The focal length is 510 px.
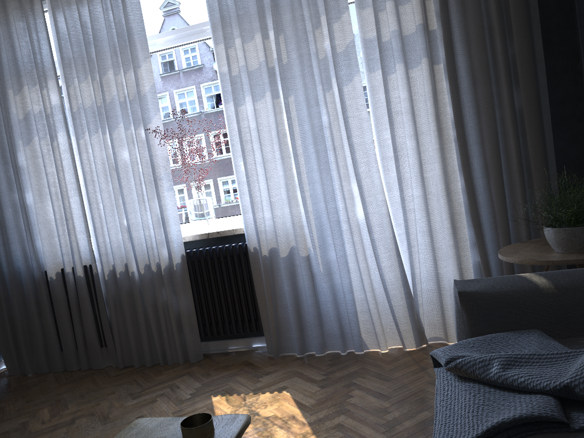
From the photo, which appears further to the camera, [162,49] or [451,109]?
[162,49]

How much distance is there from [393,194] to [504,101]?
0.77m

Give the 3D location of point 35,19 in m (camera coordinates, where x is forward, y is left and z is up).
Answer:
(3.38, 1.72, 1.39)

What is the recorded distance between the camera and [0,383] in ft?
11.9

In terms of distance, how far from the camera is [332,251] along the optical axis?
3065 mm

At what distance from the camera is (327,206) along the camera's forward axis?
3.00 meters

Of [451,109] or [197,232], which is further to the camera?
[197,232]

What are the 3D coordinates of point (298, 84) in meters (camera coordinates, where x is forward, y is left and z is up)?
(3.01, -0.04, 0.85)

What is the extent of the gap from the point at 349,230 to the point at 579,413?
1913 millimetres

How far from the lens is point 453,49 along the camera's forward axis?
9.02 ft

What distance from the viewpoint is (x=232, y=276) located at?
3273mm

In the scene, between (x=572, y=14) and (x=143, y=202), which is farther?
(x=143, y=202)

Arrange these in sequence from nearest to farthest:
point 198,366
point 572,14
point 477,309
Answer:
1. point 477,309
2. point 572,14
3. point 198,366

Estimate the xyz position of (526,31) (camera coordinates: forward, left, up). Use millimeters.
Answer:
(2662, -1235, 1032)

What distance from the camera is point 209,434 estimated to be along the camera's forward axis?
1.10 meters

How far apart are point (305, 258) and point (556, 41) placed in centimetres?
187

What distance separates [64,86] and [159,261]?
132cm

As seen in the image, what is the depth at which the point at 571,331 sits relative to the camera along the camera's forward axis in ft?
5.51

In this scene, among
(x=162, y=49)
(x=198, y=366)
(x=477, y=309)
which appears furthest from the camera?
(x=162, y=49)

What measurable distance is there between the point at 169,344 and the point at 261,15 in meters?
2.17

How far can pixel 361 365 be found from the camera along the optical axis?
284 centimetres

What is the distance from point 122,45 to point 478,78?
216 centimetres

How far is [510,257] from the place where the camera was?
2129 mm
